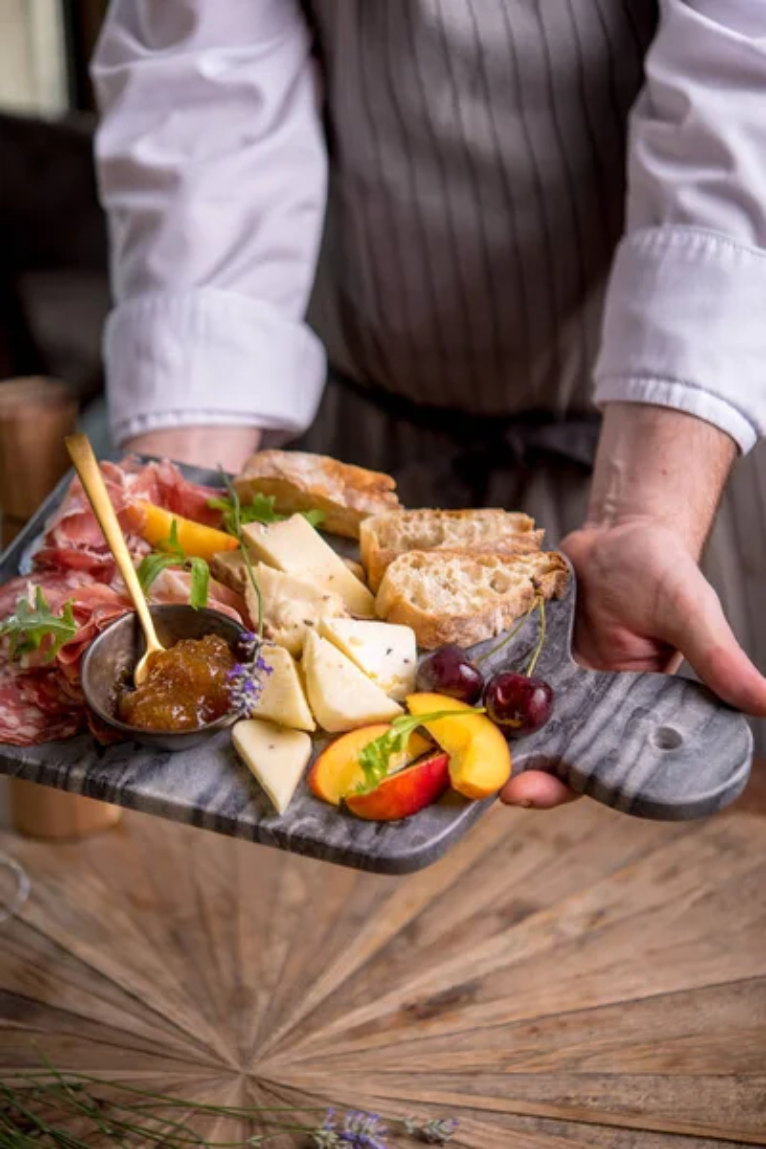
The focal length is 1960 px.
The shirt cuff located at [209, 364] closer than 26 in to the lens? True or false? false
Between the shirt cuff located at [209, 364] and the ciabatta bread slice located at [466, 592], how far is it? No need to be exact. I get 9 in.
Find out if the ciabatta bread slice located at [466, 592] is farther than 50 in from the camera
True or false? false
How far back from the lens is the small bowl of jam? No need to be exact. Approximately 32 in.
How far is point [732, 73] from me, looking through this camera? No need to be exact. Maybe 37 in.
